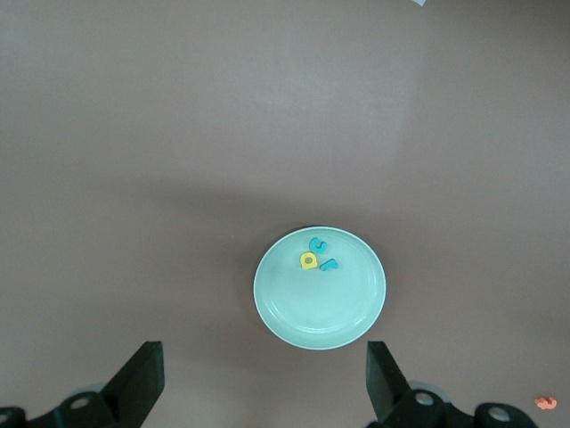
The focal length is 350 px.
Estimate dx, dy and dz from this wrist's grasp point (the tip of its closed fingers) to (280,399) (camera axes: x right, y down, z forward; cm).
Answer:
(-0.3, 24.8, 42.4)

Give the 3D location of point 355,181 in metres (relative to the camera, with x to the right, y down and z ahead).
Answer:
(0.100, -0.053, 0.507)

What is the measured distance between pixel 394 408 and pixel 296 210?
419 millimetres

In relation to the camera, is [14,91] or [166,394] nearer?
[14,91]

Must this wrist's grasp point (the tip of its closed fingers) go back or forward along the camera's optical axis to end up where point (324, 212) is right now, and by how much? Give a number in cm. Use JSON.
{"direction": "forward", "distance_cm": 35.3}

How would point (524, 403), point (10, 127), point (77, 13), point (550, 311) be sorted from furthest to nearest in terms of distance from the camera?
point (524, 403) → point (550, 311) → point (10, 127) → point (77, 13)

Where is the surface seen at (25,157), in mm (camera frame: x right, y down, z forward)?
(-386, -89, 503)

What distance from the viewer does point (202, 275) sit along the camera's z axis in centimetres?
54.1

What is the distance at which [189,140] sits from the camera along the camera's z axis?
1.628ft

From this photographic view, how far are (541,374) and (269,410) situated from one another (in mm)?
462

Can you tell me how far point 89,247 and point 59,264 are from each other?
2.33 inches

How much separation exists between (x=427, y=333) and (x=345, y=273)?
0.17 meters

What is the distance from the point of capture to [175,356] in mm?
572

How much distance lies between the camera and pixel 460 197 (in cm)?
51.0

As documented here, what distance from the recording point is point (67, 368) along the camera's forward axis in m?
0.58

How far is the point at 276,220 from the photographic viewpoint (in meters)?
0.52

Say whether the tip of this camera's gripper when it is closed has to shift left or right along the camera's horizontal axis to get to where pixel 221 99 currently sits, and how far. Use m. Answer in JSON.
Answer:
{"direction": "left", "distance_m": 0.083}

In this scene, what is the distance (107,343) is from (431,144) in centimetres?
60.0

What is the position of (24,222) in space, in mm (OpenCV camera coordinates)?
(-404, 7, 524)

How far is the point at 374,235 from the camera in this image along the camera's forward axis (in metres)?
0.53

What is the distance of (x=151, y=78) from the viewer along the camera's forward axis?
0.48 meters

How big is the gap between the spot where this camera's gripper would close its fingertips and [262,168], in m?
0.37

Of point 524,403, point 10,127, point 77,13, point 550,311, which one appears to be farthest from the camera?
point 524,403

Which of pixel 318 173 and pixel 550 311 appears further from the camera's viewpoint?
pixel 550 311

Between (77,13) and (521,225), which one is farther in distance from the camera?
(521,225)

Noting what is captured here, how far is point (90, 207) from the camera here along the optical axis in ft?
1.70

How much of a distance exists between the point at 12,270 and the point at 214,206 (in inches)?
13.49
